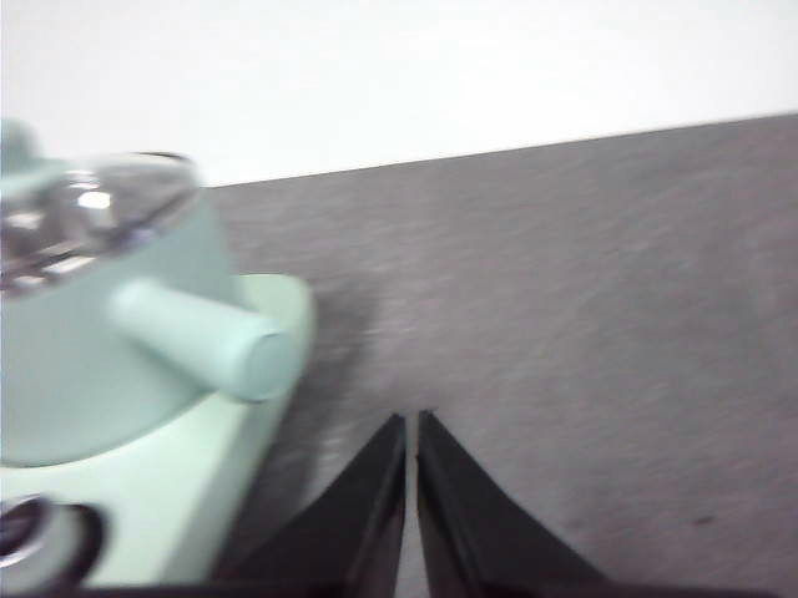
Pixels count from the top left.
TCP approach offset of the small steamer located at (87, 338) ... 104 mm.
left or right from the jaws to the small steamer located at (87, 338) ... Left.
